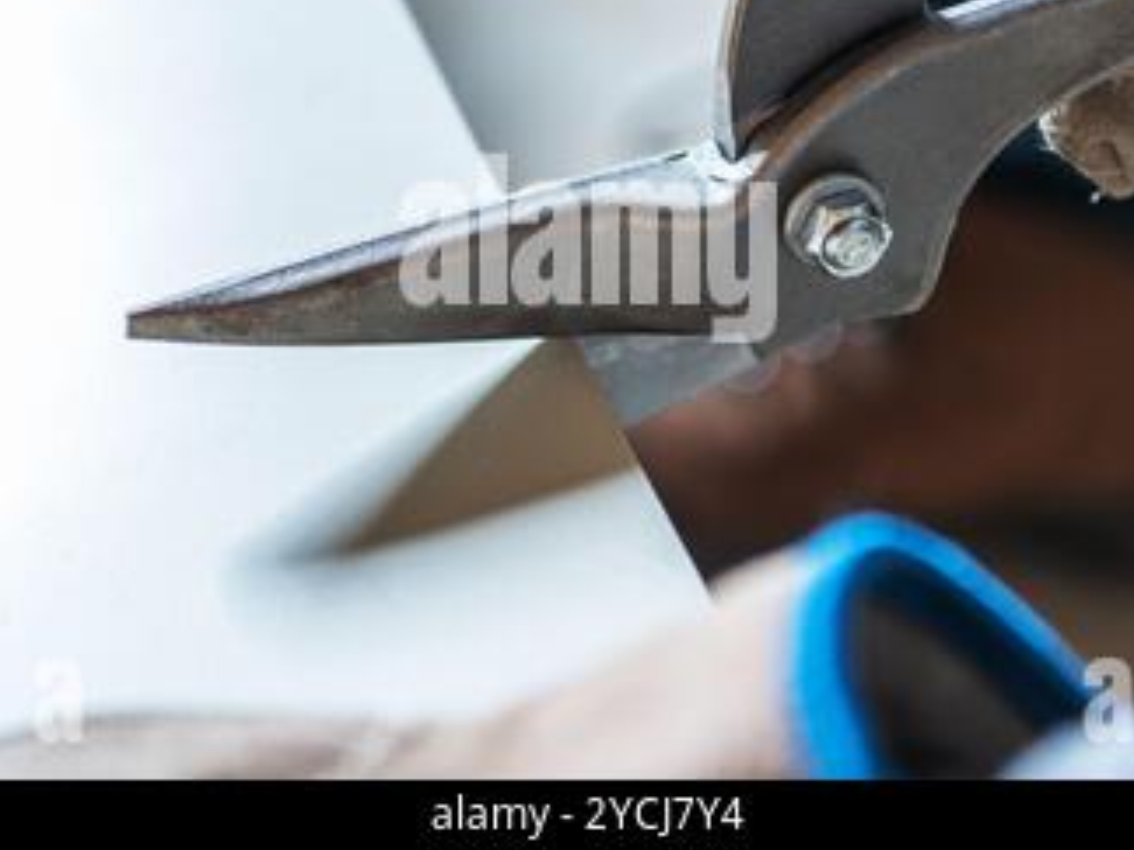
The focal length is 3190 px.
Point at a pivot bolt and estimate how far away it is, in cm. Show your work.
Position in the image: (838, 229)
Edge pixels: (799, 194), (880, 260)
Size in the image = √((880 - 799)² + (260 - 194)²) = 104 px
Real size ≈ 1.6 cm
Distance = focal length × real size / size in the image = 3190 × 1.6 / 104 = 49.1 cm
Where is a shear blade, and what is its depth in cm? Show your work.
Position in the image: (488, 274)
Edge pixels: (131, 330), (740, 232)
Size in the image = √((740 - 131)² + (330 - 232)²) = 617 px
Real size ≈ 9.4 cm
Distance = focal length × real size / size in the image = 3190 × 9.4 / 617 = 48.6 cm
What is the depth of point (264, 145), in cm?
56.7
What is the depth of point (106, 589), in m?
0.489
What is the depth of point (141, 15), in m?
0.597
